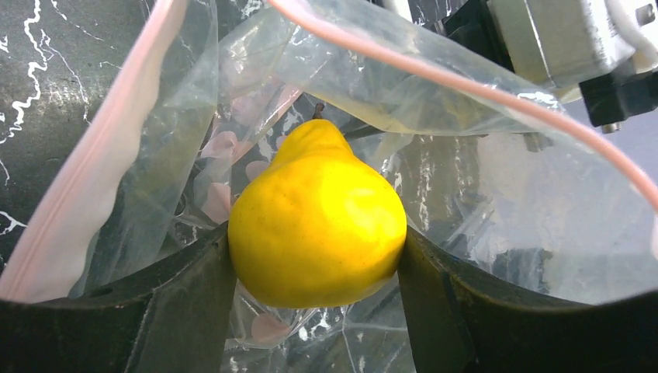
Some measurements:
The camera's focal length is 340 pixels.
1. What's the depth to the yellow fake fruit, in centimeters?
around 11.2 cm
2. Planning a pinch grasp on the yellow fake fruit: how wide is it, in centimeters?
around 6.5 cm
